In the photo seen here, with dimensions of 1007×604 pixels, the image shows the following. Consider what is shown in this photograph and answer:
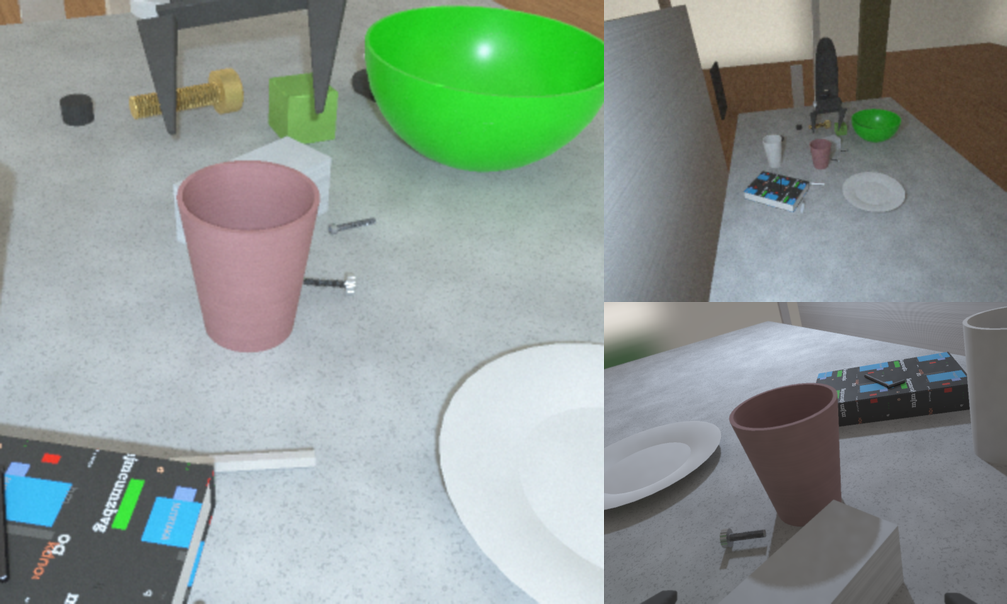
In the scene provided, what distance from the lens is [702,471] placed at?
36.8cm

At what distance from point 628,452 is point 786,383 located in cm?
26.3

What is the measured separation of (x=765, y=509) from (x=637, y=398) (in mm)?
535

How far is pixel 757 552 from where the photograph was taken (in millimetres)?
245

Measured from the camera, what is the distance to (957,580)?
0.633 feet

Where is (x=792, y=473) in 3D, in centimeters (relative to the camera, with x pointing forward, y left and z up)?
(22.5, 0.9, -1.3)

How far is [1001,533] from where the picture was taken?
0.702ft

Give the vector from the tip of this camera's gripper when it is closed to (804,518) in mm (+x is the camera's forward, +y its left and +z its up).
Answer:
(125, 2, 6)

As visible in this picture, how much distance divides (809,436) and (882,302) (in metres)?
0.74

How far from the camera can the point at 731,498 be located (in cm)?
31.1

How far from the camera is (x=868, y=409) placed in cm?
37.5

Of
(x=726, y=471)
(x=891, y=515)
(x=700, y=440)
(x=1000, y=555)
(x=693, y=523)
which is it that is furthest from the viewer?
(x=700, y=440)

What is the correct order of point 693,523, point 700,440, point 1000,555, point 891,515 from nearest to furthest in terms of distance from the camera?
point 1000,555 < point 891,515 < point 693,523 < point 700,440

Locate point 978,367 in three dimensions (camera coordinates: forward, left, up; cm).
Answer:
(24.2, -12.3, 6.1)

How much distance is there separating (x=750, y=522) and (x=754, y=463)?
0.06 m

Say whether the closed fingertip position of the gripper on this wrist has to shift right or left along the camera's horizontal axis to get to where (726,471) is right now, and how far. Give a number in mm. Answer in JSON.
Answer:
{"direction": "left", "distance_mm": 85}

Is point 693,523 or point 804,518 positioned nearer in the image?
point 804,518

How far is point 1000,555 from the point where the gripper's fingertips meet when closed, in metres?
0.14

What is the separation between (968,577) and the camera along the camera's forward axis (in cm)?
19.3

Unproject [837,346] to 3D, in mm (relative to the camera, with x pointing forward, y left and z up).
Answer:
(708, -66, 221)

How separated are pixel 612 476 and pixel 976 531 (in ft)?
1.24

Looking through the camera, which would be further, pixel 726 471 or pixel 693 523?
pixel 726 471

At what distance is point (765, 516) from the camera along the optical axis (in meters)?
0.28

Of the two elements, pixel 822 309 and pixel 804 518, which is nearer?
pixel 804 518

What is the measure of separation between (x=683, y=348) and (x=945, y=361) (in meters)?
0.94

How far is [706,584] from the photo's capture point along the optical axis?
230 mm
